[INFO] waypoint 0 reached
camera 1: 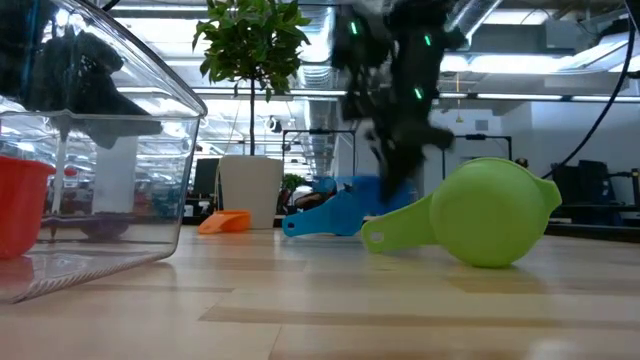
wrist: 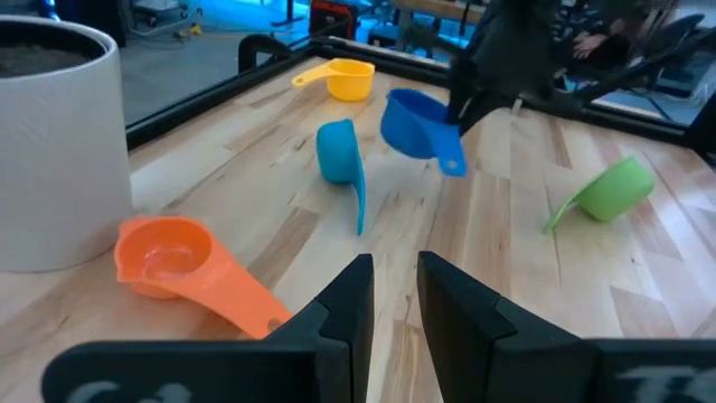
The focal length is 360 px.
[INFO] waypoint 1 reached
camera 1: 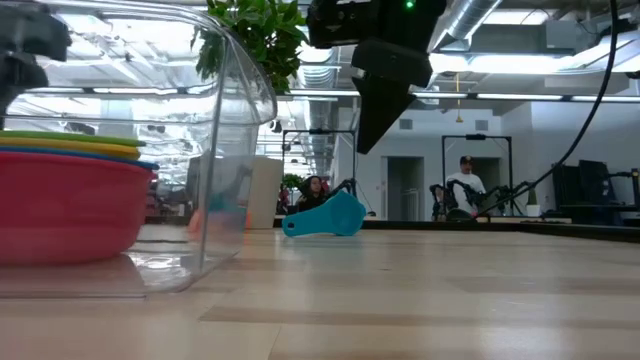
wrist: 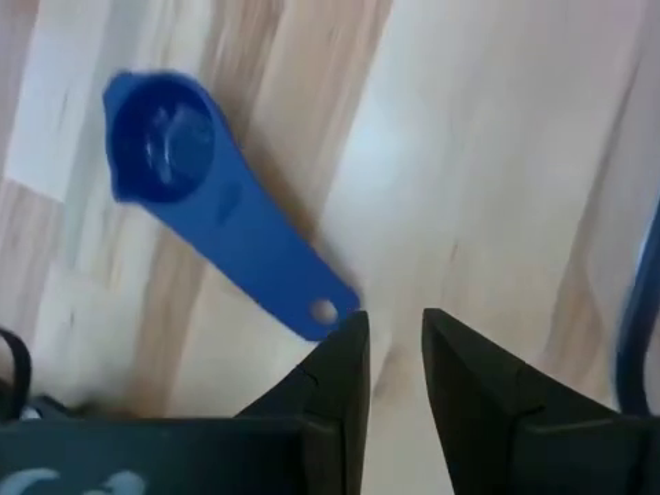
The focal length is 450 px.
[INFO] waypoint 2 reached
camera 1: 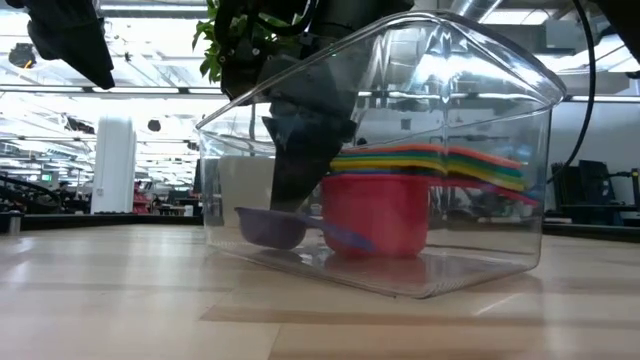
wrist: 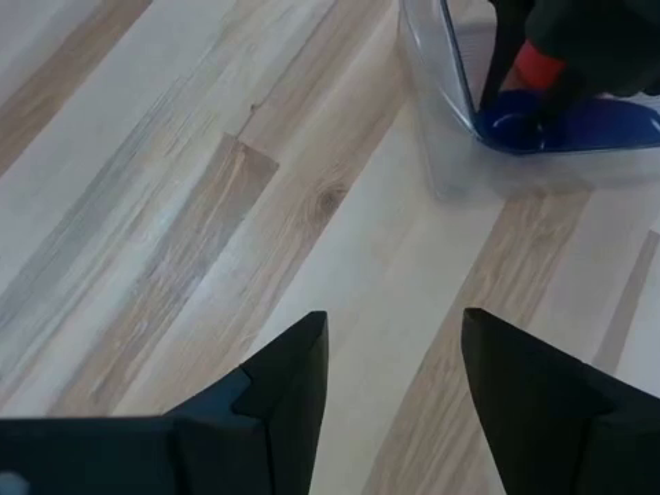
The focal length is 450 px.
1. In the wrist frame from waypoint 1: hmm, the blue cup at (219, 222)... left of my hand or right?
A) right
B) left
B
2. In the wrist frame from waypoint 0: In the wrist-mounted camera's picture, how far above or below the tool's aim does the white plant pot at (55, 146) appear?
up: 0.016 metres
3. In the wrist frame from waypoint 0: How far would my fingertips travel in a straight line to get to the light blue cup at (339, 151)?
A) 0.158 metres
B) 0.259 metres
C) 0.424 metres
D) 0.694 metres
B
